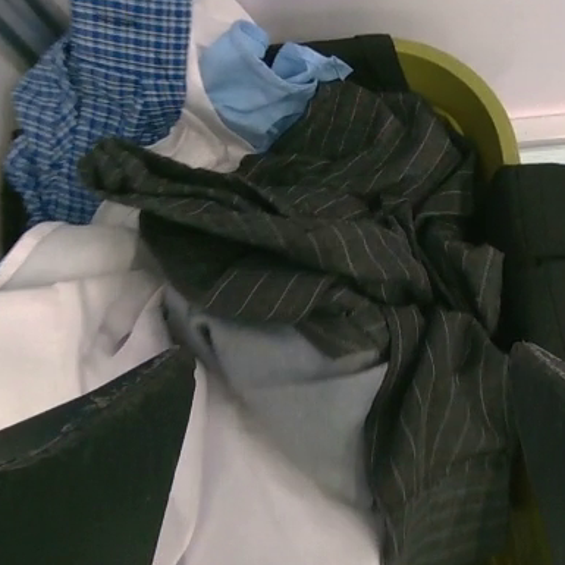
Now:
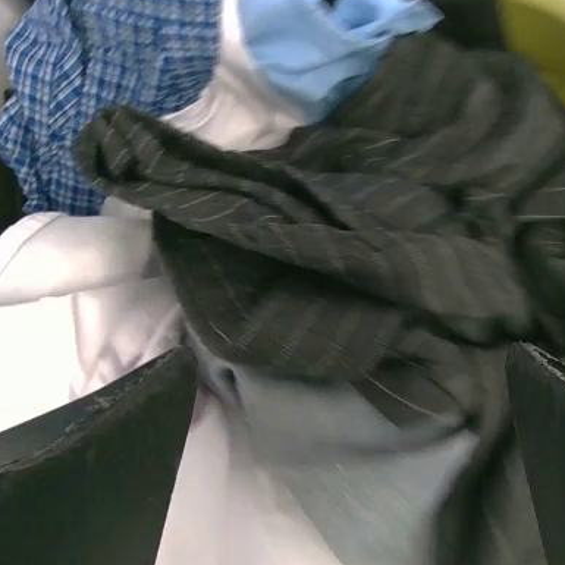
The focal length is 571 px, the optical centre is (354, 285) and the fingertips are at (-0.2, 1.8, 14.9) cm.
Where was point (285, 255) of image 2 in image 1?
[243, 235]
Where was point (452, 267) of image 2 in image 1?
[367, 243]
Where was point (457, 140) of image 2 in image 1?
[371, 160]
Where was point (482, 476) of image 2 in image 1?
[396, 393]
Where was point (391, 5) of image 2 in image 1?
[316, 59]
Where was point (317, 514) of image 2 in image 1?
[274, 427]
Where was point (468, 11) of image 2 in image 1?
[376, 63]
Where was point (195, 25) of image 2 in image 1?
[168, 77]
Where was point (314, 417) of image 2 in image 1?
[269, 353]
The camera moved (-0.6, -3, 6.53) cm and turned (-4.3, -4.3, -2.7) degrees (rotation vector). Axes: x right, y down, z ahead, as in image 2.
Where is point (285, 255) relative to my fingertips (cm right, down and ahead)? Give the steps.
Same point in image 1: (243, 235)
Lens distortion: small
Without the rotation = (243, 235) rotated by (4.3, 4.3, 2.7) degrees = (290, 188)
Shift in y = 188 - 255 = -67 px
Pixels from centre = 188 - 285 = -97 px
Depth = (focal length · move down - pixels from centre · move ahead) / shift = (571 · (-3) - (-97) · 6.53) / (-67) = (-1713 - (-633.41)) / (-67) = -1079.59 / (-67) = 16.1 cm
Right of the camera = (x - centre x) · depth / focal length = (285 - 354) · 16.1 / 571 = -1.9 cm
Down from the camera = (y - centre y) · depth / focal length = (255 - 285) · 16.1 / 571 = -0.8 cm
From the fingertips = (right, down, depth) - fingertips = (-1.9, -0.8, 16.1) - (-0.2, 1.8, 14.9) = (-1.7, -2.6, 1.2) cm
Would closing now pinch that exact spot? no
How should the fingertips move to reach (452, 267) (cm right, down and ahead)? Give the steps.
Same point in image 1: (367, 243)
Lens distortion: small
Without the rotation = (367, 243) rotated by (4.3, 4.3, 2.7) degrees = (413, 201)
Shift in y = 201 - 267 = -66 px
Pixels from centre = 201 - 285 = -84 px
Depth = (focal length · move down - pixels from centre · move ahead) / shift = (571 · (-3) - (-84) · 6.53) / (-66) = (-1713 - (-548.52)) / (-66) = -1164.48 / (-66) = 17.6 cm
Right of the camera = (x - centre x) · depth / focal length = (452 - 354) · 17.6 / 571 = 3.0 cm
Down from the camera = (y - centre y) · depth / focal length = (267 - 285) · 17.6 / 571 = -0.6 cm
From the fingertips = (right, down, depth) - fingertips = (3.0, -0.6, 17.6) - (-0.2, 1.8, 14.9) = (3.2, -2.4, 2.7) cm
Would closing now pinch that exact spot? no
